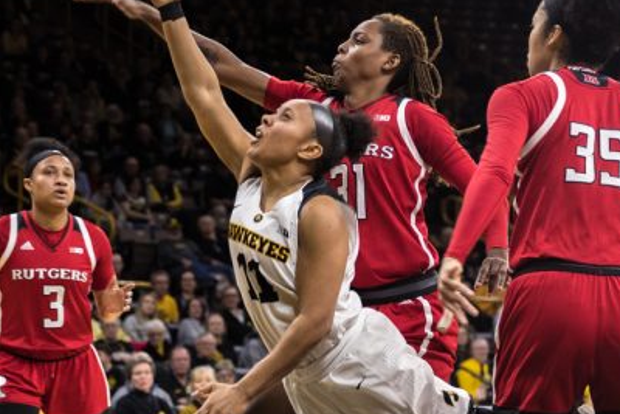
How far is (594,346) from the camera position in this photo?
4623mm

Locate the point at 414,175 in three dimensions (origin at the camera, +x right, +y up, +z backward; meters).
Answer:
(0.32, 0.10, -5.56)

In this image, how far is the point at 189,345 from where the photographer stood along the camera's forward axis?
46.2ft

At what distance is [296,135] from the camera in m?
4.97

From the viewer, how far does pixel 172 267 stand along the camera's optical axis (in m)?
16.1

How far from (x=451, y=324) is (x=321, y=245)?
0.74 m

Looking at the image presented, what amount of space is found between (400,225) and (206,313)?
9.65 m

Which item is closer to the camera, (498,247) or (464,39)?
(498,247)

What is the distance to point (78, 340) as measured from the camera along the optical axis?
23.6ft

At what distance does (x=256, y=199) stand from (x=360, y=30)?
33.9 inches

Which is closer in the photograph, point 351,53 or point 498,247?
point 498,247

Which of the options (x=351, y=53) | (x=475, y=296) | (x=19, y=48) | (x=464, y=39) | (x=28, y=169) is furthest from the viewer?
(x=464, y=39)

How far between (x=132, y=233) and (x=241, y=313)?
2.17 metres

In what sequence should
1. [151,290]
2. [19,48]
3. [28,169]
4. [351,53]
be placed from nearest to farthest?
[351,53] < [28,169] < [151,290] < [19,48]

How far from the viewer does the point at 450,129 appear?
564 cm

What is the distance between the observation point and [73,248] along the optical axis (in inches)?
288

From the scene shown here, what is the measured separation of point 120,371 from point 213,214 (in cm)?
452

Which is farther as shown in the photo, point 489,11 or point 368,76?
point 489,11

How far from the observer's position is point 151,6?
18.7 ft

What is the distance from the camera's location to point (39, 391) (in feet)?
23.2

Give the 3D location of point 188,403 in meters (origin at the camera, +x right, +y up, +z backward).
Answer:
(-0.89, -1.44, -13.12)

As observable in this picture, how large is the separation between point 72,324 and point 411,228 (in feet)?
7.00

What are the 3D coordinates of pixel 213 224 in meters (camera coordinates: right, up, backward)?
(-0.91, -0.16, -16.95)
